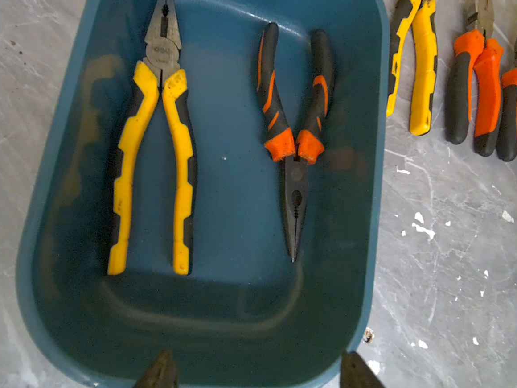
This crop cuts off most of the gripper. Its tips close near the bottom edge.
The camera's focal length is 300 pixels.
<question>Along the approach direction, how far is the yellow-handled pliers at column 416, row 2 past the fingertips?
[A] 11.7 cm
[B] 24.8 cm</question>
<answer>[B]</answer>
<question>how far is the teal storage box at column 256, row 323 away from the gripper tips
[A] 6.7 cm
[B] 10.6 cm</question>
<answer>[B]</answer>
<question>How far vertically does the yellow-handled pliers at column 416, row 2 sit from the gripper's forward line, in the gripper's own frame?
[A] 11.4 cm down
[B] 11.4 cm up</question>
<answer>[B]</answer>
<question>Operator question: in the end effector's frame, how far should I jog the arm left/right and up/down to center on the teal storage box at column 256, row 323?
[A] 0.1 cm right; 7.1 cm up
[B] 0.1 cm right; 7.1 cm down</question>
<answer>[B]</answer>
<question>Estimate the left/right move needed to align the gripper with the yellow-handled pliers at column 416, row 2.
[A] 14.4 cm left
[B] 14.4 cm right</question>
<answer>[B]</answer>
